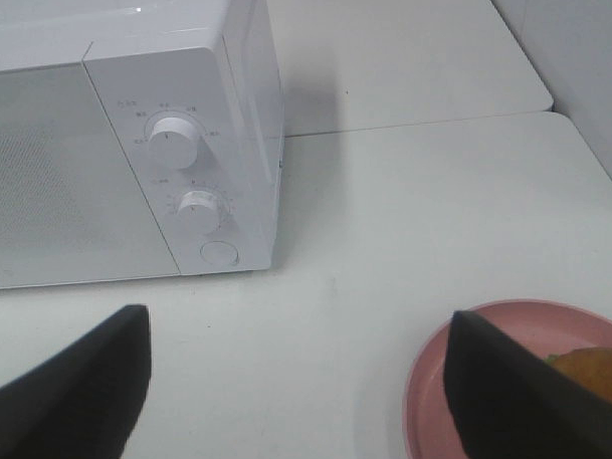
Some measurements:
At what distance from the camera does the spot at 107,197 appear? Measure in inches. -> roughly 16.7 in
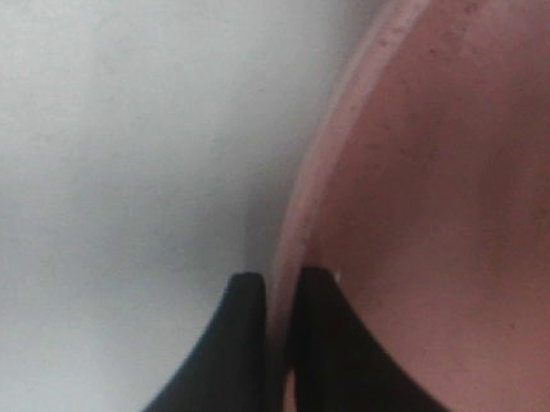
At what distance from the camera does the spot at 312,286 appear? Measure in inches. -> roughly 4.3 in
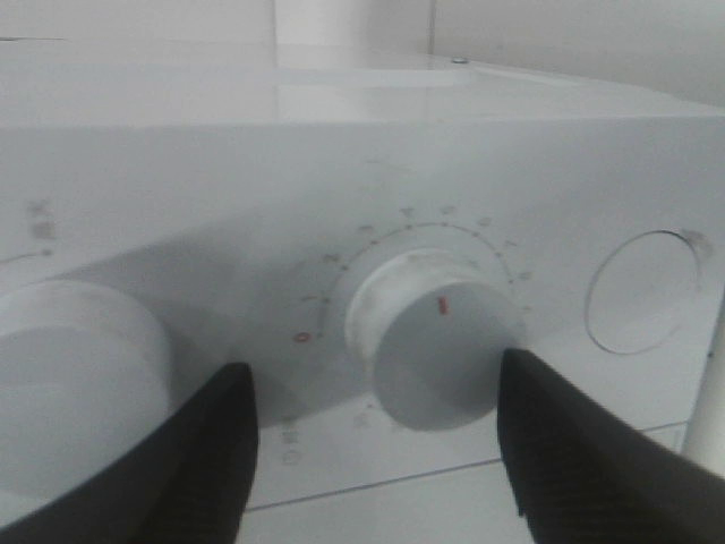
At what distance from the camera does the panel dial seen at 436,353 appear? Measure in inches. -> roughly 4.5 in
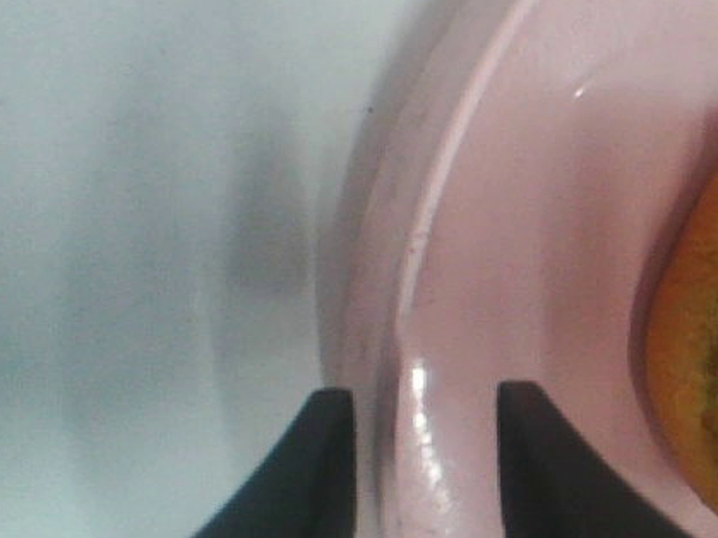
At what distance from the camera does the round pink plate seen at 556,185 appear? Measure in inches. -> roughly 6.7 in
